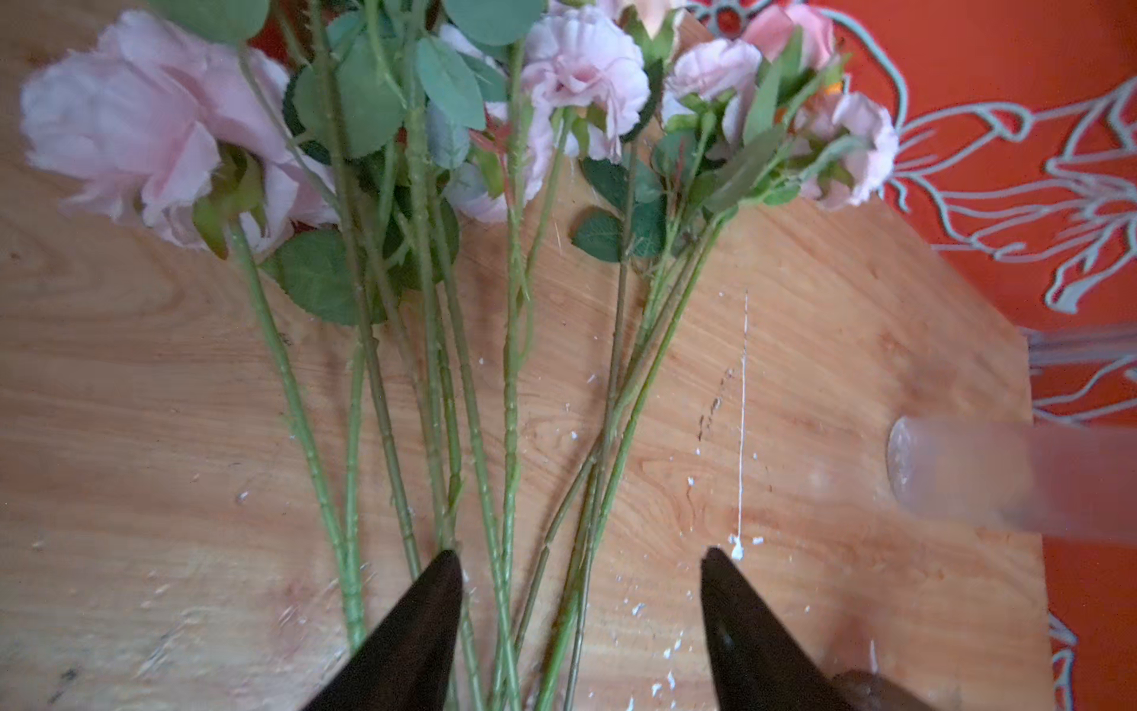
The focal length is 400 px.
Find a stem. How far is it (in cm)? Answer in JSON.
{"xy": [353, 588], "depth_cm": 15.2}
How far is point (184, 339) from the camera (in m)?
0.151
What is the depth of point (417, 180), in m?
0.153
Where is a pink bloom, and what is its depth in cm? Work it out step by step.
Pixel: (767, 33)
Edges: (750, 23), (834, 43)
Apparent size = √((834 − 750)² + (43 − 23)²) = 86 px
Physical size ≈ 5.8 cm
Depth = focal length × physical size / apparent size = 400 × 5.8 / 86 = 27.0 cm
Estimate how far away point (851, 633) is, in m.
0.306
